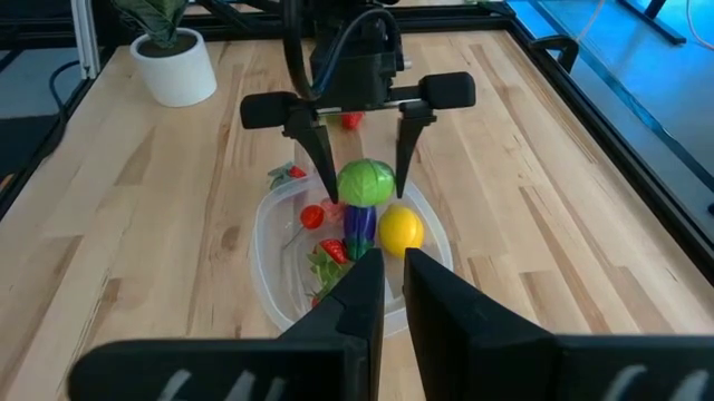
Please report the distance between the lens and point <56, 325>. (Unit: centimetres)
32.8 cm

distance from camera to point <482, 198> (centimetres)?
43.4 cm

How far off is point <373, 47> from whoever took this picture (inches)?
10.4 in

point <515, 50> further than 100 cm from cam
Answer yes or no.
No

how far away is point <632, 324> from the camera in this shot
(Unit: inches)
13.2 in

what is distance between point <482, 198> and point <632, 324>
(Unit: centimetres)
18.9 cm

